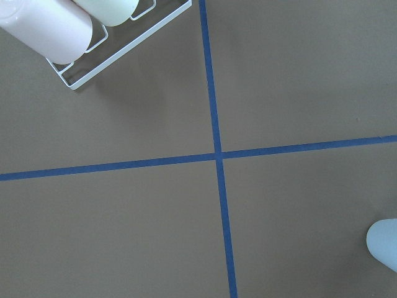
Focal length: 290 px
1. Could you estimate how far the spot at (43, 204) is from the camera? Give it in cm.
40.9 cm
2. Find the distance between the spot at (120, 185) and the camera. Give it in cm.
41.1 cm
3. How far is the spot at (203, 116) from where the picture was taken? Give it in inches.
16.6 in
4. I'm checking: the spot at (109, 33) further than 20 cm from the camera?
Yes
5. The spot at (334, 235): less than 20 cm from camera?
No
